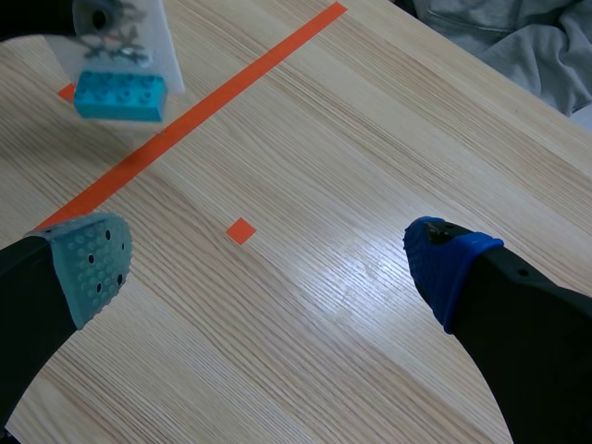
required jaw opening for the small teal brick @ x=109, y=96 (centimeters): 3.3
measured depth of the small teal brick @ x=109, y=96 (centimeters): 25.2
